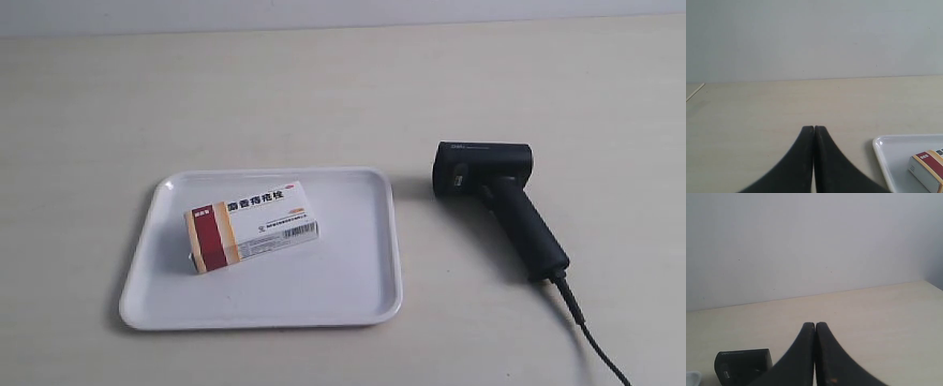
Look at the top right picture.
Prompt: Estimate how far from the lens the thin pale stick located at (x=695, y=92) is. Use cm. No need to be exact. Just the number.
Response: 64

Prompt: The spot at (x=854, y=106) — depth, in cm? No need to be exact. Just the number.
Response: 53

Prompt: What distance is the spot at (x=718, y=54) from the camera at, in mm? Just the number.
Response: 636

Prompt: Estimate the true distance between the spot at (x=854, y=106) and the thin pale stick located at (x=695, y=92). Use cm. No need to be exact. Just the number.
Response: 50

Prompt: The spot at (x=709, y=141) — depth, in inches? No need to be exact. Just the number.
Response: 17

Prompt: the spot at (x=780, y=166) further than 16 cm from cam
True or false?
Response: False

